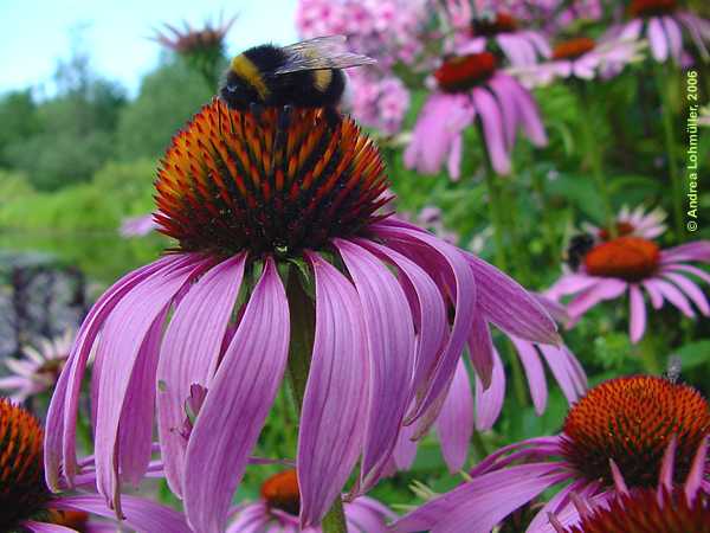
How long is the bumblebee at column 290, row 75 please (inches)?
about 1 inch

The spiky orange disc floret at column 269, row 181 is how far from the camera (inches)?
about 7 inches

